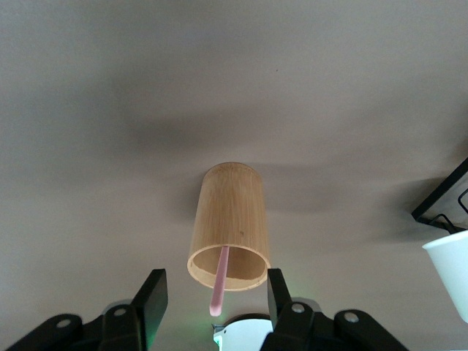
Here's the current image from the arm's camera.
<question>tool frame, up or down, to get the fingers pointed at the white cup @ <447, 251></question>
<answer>down</answer>
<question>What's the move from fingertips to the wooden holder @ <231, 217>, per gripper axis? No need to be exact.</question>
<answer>8 mm right, then 5 mm up, then 119 mm forward</answer>
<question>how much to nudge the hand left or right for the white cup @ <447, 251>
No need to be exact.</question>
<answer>235 mm right</answer>
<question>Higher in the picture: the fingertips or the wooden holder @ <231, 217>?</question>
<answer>the wooden holder @ <231, 217></answer>
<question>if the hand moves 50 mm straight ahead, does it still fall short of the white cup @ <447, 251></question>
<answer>yes</answer>
